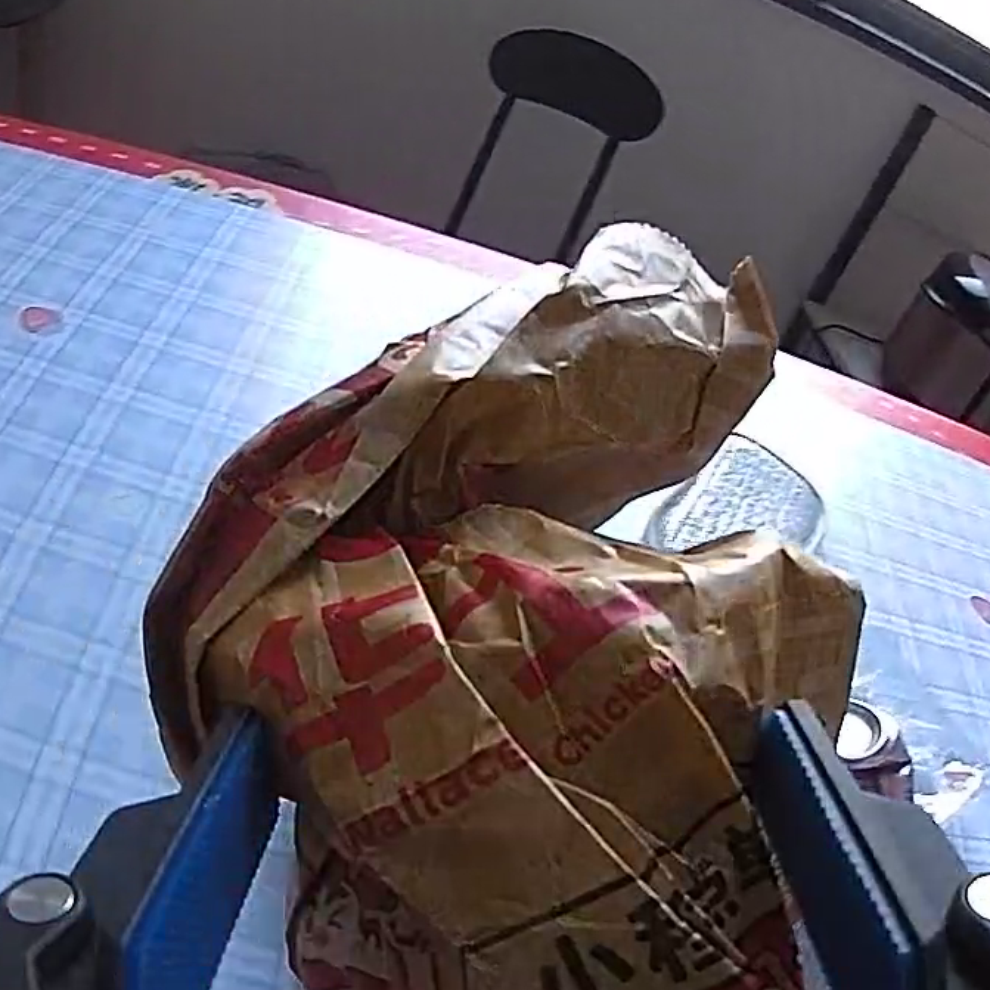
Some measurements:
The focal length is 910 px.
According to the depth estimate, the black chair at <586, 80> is 44.2 in from the camera.
